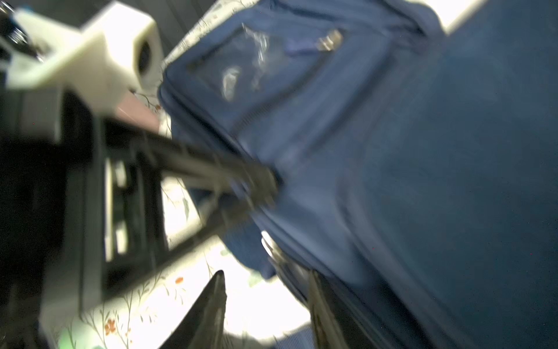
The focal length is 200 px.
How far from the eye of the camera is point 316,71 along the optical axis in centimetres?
14.1

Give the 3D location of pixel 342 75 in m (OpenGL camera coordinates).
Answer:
(0.049, 0.059, -0.129)

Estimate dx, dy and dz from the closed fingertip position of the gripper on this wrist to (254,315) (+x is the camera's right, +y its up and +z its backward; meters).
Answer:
(-0.014, -0.089, -0.107)

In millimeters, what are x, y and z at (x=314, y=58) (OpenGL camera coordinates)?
(35, 80, -150)

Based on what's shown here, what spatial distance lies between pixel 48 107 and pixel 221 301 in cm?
8.8

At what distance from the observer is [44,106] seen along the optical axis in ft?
0.198

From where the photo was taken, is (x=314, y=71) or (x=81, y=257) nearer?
(x=81, y=257)

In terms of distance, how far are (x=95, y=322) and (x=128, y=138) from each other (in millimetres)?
290

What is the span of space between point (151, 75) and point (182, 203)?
0.594 ft

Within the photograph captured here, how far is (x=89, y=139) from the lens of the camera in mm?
72

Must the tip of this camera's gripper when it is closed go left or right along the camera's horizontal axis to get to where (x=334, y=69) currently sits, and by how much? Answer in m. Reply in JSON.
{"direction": "right", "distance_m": 0.046}

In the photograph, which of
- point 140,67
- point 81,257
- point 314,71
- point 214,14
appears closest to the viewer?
point 81,257

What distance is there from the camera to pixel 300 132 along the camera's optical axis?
11.7 cm

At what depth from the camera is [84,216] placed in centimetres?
6.4

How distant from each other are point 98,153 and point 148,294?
23.7cm

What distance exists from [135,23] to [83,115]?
6.7cm

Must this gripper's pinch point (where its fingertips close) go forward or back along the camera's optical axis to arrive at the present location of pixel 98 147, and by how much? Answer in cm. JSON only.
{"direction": "back", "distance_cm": 2.3}

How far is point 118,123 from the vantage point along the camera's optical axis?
7.8cm

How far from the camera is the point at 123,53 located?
105 mm

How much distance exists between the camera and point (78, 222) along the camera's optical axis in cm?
6.3

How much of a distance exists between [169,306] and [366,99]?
275 millimetres

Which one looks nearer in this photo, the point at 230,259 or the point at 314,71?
the point at 314,71

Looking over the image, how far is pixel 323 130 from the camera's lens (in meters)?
0.113

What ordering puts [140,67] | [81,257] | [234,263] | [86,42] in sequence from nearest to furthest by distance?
1. [81,257]
2. [86,42]
3. [140,67]
4. [234,263]

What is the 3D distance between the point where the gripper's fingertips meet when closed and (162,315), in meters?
0.205

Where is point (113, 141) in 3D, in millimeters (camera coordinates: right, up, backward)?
(-61, 10, -77)

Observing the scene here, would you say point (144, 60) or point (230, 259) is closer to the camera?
point (144, 60)
